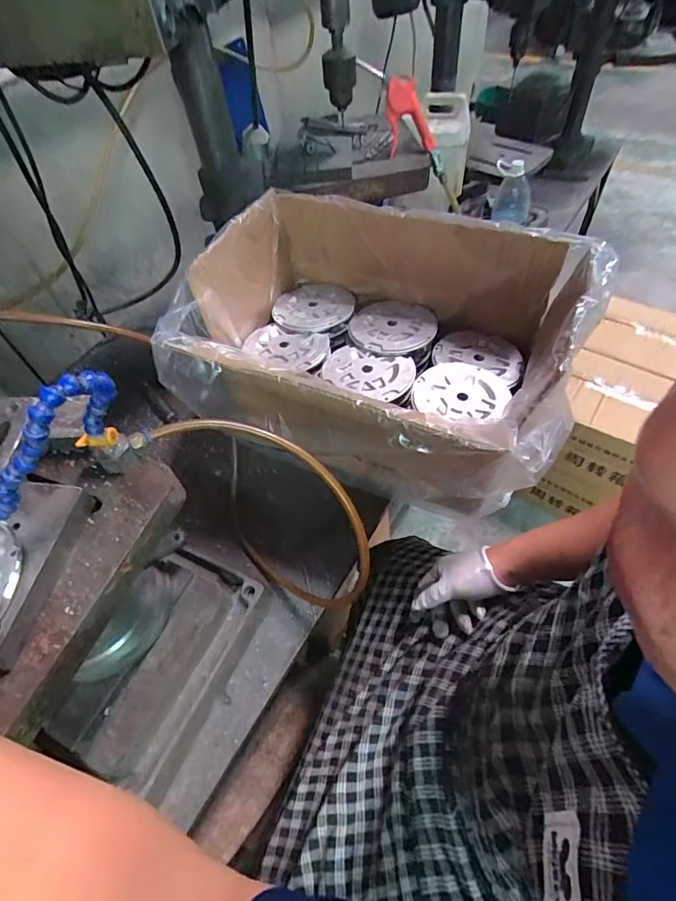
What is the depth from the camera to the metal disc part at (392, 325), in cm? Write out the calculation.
Opposite edges: (347, 328), (437, 328)
Physical size parallel to the image plane ≈ 14.4 cm
Size in the image = 437 − 347 = 90 px
Focal length ≈ 460 px
Depth = focal length × physical size ÷ size in the image = 460 × 14.4 ÷ 90 = 73.6 cm
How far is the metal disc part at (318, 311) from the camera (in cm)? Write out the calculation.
Opposite edges: (272, 308), (355, 308)
Physical size parallel to the image plane ≈ 14.0 cm
Size in the image = 355 − 272 = 83 px
Depth = focal length × physical size ÷ size in the image = 460 × 14.0 ÷ 83 = 77.6 cm
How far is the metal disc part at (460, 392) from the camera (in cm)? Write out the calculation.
Opposite edges: (414, 381), (510, 401)
Physical size parallel to the image plane ≈ 14.0 cm
Size in the image = √((510 − 414)² + (401 − 381)²) = 98 px
Depth = focal length × physical size ÷ size in the image = 460 × 14.0 ÷ 98 = 65.7 cm
